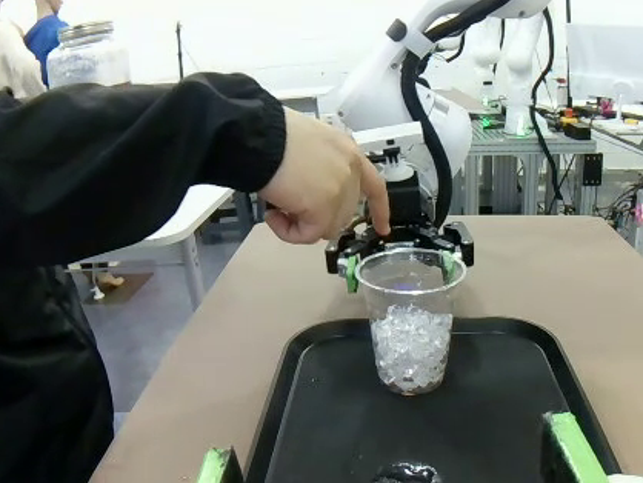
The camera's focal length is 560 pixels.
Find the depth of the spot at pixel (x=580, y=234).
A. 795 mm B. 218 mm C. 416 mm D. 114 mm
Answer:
A.
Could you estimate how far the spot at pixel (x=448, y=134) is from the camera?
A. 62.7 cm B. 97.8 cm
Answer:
A.
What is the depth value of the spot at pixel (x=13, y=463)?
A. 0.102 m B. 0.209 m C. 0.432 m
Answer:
C.
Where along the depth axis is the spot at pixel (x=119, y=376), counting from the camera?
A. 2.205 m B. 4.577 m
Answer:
A.
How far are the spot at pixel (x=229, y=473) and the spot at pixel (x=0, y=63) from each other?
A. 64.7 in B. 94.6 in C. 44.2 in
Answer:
B.
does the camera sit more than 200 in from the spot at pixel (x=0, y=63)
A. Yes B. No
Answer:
B.
